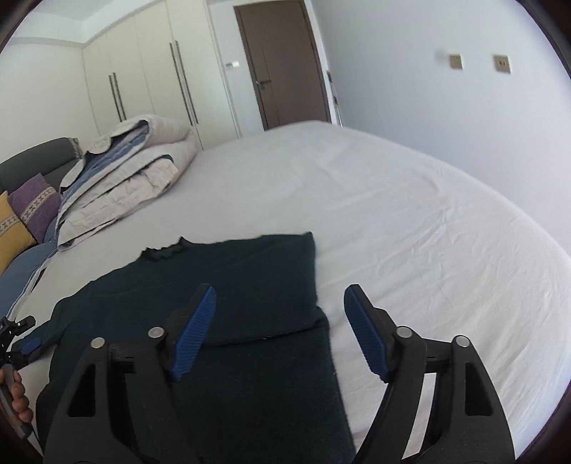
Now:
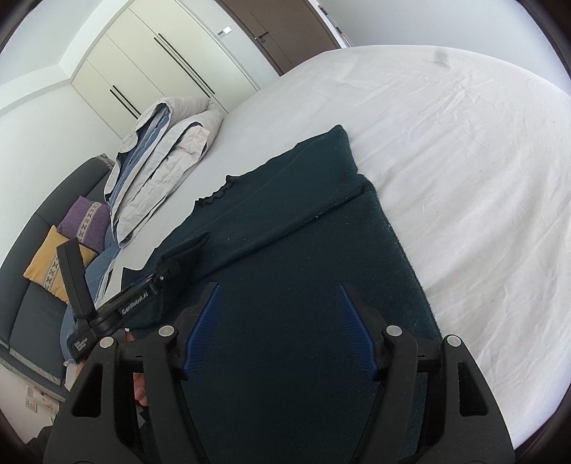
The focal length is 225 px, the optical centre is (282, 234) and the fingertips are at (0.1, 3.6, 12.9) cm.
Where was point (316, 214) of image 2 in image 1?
[265, 336]
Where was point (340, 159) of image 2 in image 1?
[301, 282]
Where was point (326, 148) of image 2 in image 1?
[289, 260]
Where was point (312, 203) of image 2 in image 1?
[262, 322]
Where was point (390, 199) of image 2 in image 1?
[341, 341]
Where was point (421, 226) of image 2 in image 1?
[364, 377]
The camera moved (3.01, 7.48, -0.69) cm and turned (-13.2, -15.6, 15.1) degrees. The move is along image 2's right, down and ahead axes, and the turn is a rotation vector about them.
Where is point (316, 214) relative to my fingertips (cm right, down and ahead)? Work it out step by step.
In image 1: (265, 336)
Lens distortion: too large to triangulate
Depth: about 25.0 cm
Right of the camera = (x - centre x) * depth / focal length = (316 - 282) * 25.0 / 225 = 3.8 cm
Down from the camera = (y - centre y) * depth / focal length = (214 - 234) * 25.0 / 225 = -2.2 cm
Offset = (right, down, depth) - fingertips = (3.8, -2.2, 25.0) - (0.1, 3.6, 12.9) = (3.7, -5.8, 12.1) cm
If I closed now, would that point be between the fingertips? no
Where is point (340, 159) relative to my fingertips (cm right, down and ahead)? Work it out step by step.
In image 1: (301, 282)
Lens distortion: too large to triangulate
Depth: about 28.5 cm
Right of the camera: about 7.9 cm
Down from the camera: about -10.2 cm
Offset = (right, down, depth) - fingertips = (7.9, -10.2, 28.5) - (0.1, 3.6, 12.9) = (7.8, -13.8, 15.6) cm
If I closed now, would that point be between the fingertips? no
